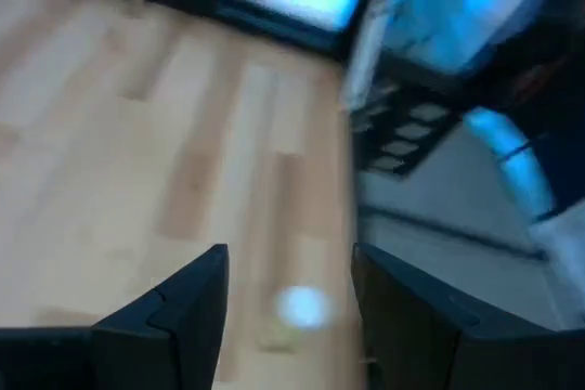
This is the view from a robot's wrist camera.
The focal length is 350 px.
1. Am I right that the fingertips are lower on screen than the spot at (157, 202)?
Yes.
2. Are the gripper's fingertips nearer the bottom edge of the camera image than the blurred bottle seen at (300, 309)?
No.
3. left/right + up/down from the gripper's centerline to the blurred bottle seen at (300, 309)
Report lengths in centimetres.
1.6 cm to the right; 8.3 cm down.
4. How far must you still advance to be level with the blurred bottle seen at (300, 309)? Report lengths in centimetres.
8.4 cm.
